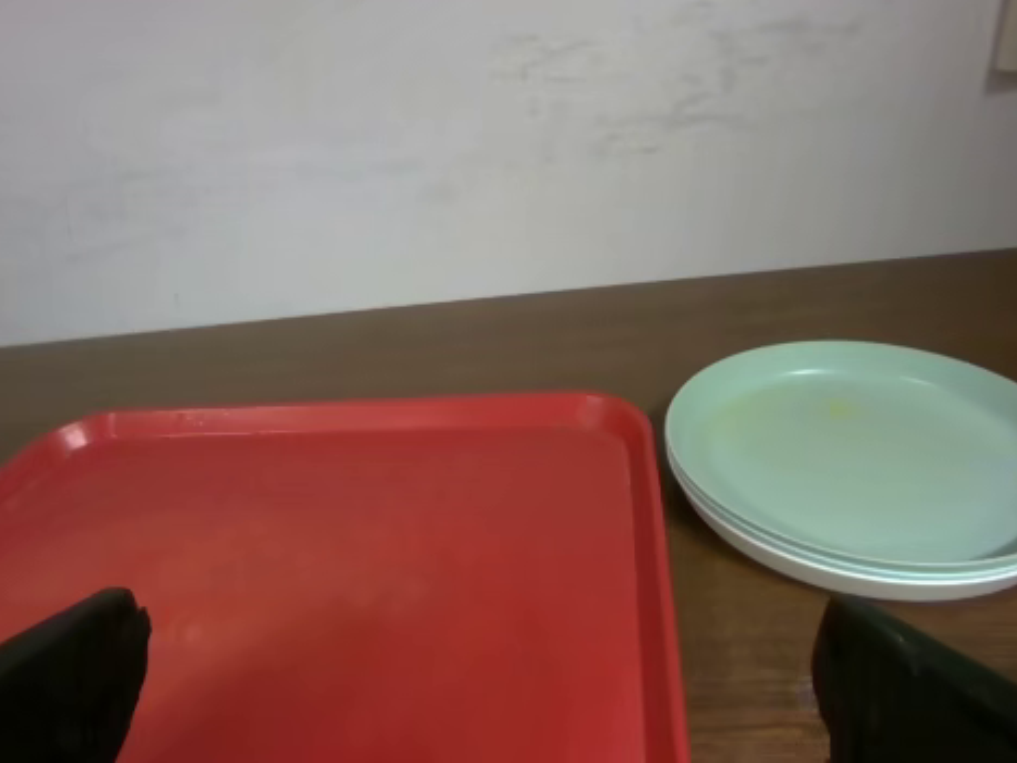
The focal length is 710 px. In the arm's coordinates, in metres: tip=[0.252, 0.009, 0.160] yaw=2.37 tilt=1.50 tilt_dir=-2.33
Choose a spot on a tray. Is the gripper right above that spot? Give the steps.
Tray: at (387, 557)
Where the gripper would land: below the picture
Gap right in the picture ≈ -0.072 m
Gap up in the picture ≈ 0.200 m
Picture right, in the arm's axes = (cos(yaw), sin(yaw)) = (cos(2.37), sin(2.37)) = (-0.717, 0.697)
Picture up, in the arm's axes = (-sin(yaw), cos(yaw)) = (-0.697, -0.717)
Move = gap right × picture right + gap up × picture up = -0.072 × (-0.717, 0.697) + 0.200 × (-0.697, -0.717) = (-0.088, -0.194) m
Target = tip + move = (0.252, 0.009) + (-0.088, -0.194) = (0.164, -0.185) m
Length of the move = √((-0.088)² + (-0.194)²) = 0.213 m
Lined up (within 0.02 m)? 0.213 ≥ 0.02, so no
